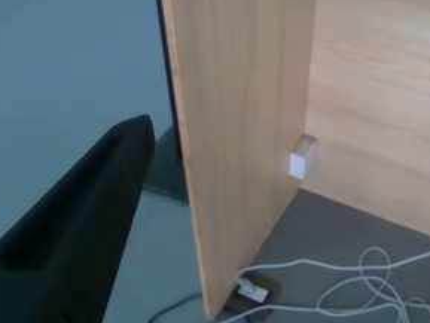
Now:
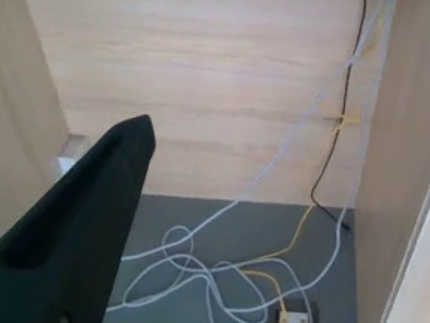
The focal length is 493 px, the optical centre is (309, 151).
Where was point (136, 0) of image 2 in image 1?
[418, 26]
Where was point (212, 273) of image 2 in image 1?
[405, 306]
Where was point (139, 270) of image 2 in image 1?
[335, 280]
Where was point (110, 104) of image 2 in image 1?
[351, 116]
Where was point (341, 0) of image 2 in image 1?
out of view
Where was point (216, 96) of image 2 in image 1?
out of view
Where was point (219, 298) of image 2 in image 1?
out of view
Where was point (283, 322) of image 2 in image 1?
out of view
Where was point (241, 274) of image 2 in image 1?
out of view
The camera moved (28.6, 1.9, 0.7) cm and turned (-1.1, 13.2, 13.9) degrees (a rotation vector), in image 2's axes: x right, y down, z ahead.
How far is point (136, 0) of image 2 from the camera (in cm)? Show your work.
Match in image 1: (418, 26)
Lens distortion: small
With the camera's turn undone = (418, 26) rotated by (1.1, -13.2, -13.9) degrees = (270, 9)
Disparity in x = 270 - 136 = 134 px
Pixels from centre = 270 - 309 = -39 px
Depth = (focal length × move right - pixels from centre × move ahead) / disparity = (493 × 28.6 - (-39) × 0.7) / 134 = (14099.8 - (-27.3)) / 134 = 14127.1 / 134 = 105.4 cm
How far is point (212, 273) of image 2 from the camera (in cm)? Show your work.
Match in image 1: (405, 306)
Lens distortion: small
With the camera's turn undone = (405, 306) rotated by (1.1, -13.2, -13.9) degrees = (323, 279)
Disparity in x = 323 - 212 = 111 px
Pixels from centre = 323 - 309 = 14 px
Depth = (focal length × move right - pixels from centre × move ahead) / disparity = (493 × 28.6 - 14 × 0.7) / 111 = (14099.8 - 9.8) / 111 = 14090 / 111 = 126.9 cm
